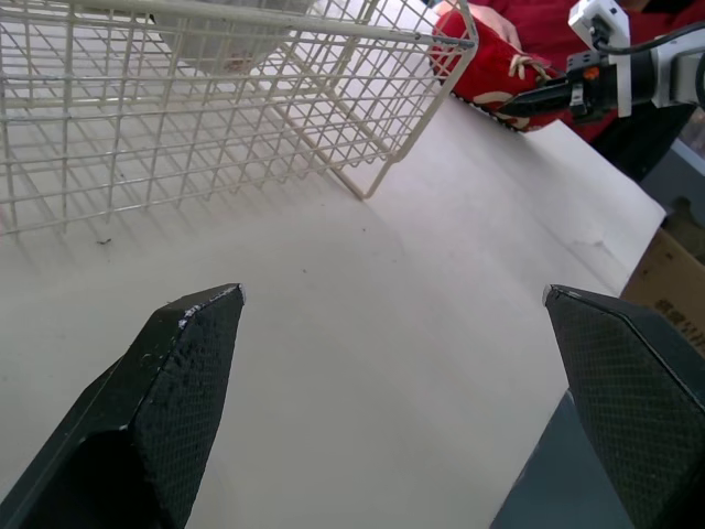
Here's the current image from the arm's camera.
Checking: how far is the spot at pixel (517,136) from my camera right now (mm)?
506
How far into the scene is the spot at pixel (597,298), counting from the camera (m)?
0.086
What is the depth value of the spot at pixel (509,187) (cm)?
40.5
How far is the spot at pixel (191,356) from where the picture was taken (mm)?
72
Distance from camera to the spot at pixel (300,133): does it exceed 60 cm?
No.
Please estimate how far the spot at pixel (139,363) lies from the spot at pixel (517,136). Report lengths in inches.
20.5
